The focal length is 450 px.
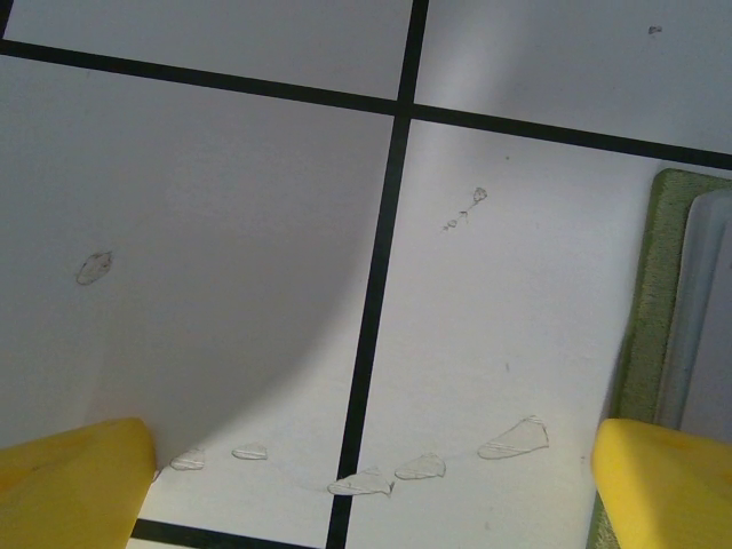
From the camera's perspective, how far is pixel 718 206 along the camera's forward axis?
0.342ft

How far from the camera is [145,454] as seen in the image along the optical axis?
0.304 feet

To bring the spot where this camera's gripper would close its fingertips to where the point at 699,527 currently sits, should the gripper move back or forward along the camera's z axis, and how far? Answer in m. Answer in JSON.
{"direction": "back", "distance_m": 0.028}

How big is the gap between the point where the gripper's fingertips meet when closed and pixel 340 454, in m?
0.007

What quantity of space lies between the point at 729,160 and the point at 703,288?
3.2 centimetres

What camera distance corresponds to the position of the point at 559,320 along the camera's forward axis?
100mm

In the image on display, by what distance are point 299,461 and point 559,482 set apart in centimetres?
5.5

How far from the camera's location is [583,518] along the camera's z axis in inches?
3.70

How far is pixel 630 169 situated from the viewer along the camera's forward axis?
0.105 m

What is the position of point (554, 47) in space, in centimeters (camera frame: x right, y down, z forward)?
(4.7, -5.6, 11.0)

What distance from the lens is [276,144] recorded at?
10.5 cm

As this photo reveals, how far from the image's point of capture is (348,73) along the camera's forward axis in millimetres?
108

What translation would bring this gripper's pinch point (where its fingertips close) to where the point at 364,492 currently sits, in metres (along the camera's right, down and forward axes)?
(-0.001, 0.011, 0.000)

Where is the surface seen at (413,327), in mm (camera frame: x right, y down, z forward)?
(11, 11, 99)

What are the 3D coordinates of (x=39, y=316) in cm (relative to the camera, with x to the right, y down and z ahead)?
(-7.1, 0.9, 9.8)

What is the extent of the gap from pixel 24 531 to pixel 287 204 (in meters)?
0.072

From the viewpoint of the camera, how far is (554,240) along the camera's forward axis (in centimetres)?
10.3

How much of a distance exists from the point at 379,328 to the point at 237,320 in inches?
1.22

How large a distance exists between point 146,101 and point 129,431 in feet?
0.244

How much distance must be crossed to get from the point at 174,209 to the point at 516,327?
0.081m

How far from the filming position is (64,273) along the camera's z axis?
100mm

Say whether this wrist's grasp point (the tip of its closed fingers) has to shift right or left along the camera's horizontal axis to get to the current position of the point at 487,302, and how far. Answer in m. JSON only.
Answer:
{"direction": "right", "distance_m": 0.026}
